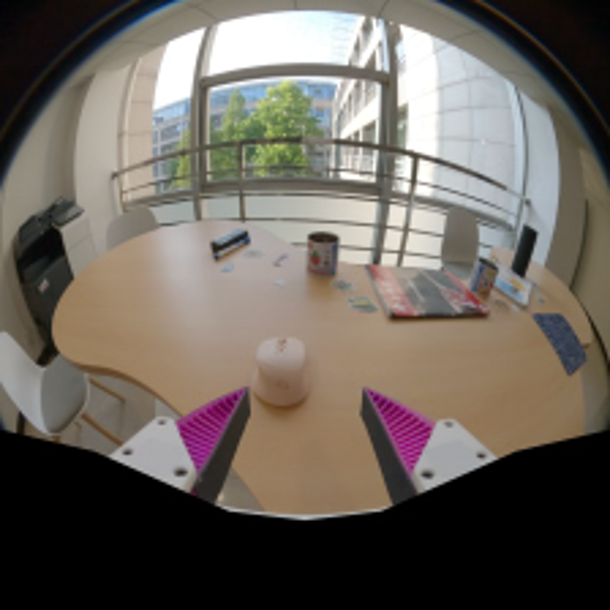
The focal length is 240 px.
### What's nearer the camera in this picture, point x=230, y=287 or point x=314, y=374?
Point x=314, y=374.

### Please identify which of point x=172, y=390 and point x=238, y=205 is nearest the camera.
Point x=172, y=390.

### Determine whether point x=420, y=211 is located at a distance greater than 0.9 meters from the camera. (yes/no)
Yes.

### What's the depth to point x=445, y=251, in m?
1.34 meters.

